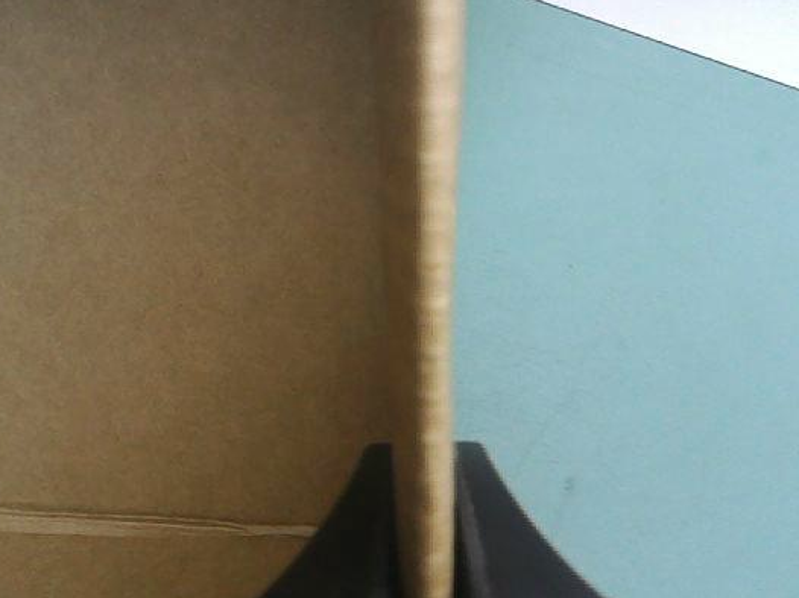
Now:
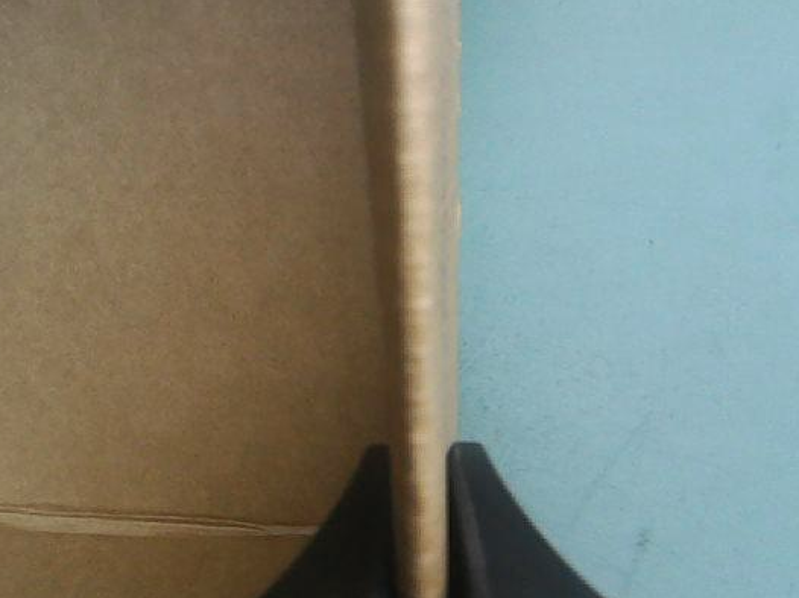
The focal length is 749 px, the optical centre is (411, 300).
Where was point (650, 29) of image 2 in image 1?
[567, 114]
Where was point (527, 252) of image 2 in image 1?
[478, 270]
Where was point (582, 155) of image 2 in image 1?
[519, 201]
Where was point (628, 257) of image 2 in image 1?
[554, 275]
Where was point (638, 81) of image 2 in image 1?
[559, 150]
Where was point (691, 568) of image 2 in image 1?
[607, 507]
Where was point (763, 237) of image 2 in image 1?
[654, 264]
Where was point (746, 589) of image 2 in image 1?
[649, 523]
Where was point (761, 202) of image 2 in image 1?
[652, 239]
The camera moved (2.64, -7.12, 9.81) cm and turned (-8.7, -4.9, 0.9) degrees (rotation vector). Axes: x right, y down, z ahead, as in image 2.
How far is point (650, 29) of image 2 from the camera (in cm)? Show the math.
Same point in image 1: (567, 114)
Lens distortion: small
With the camera's turn undone = (567, 114) rotated by (8.7, 4.9, -0.9) degrees = (641, -22)
Disparity in y = -22 − 29 = -51 px
Pixels from centre = -22 − 300 = -322 px
Depth = (focal length × move down − pixels from centre × move ahead) ÷ disparity = (749 × (-7.12) − (-322) × 9.81) ÷ (-51) = (-5332.88 − (-3158.82)) ÷ (-51) = -2174.06 ÷ (-51) = 42.6 cm
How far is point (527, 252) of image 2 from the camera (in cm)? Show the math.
Same point in image 1: (478, 270)
Lens distortion: small
With the camera's turn undone = (478, 270) rotated by (8.7, 4.9, -0.9) degrees = (544, 152)
Disparity in y = 152 − 252 = -100 px
Pixels from centre = 152 − 300 = -148 px
Depth = (focal length × move down − pixels from centre × move ahead) ÷ disparity = (749 × (-7.12) − (-148) × 9.81) ÷ (-100) = (-5332.88 − (-1451.88)) ÷ (-100) = -3881 ÷ (-100) = 38.8 cm
